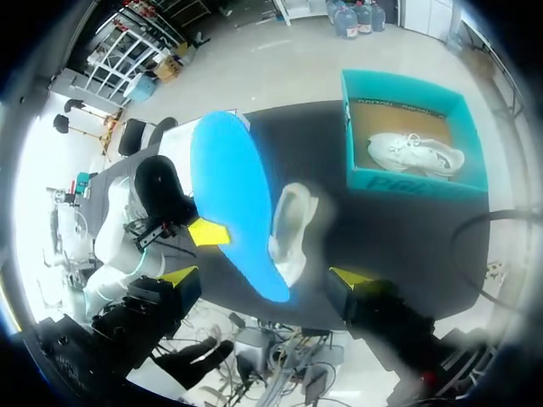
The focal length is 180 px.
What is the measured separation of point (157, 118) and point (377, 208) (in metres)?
2.976

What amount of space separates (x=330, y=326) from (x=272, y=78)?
196.5 centimetres

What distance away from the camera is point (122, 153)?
97.9 centimetres

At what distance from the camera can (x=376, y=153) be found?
378mm

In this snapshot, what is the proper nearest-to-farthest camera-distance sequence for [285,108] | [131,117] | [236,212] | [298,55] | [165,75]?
[236,212] → [285,108] → [298,55] → [165,75] → [131,117]

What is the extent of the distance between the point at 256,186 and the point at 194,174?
0.068 metres

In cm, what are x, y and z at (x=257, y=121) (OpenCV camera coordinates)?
(-2.9, -28.8, 57.6)

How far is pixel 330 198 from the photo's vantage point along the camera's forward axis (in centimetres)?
46.4

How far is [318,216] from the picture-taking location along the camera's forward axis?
0.471 m

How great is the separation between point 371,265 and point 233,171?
447 mm

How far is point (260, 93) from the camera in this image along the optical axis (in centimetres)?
151.7

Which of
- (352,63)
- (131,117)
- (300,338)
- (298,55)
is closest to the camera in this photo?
(300,338)

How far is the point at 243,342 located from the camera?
38.49 inches

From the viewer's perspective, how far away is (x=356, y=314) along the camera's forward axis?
0.062 metres

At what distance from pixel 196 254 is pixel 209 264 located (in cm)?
7.2

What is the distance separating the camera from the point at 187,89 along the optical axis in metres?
1.994

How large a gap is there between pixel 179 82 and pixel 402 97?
301.0 centimetres

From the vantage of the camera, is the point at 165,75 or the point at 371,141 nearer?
the point at 371,141

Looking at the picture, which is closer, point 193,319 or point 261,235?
point 261,235

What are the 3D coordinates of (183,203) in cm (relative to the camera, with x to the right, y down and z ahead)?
(-11.4, -0.2, 23.0)

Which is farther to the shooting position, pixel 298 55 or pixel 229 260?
pixel 298 55

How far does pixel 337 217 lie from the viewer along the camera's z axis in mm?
452

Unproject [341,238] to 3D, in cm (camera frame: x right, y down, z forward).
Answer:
(20.1, 9.1, 44.1)
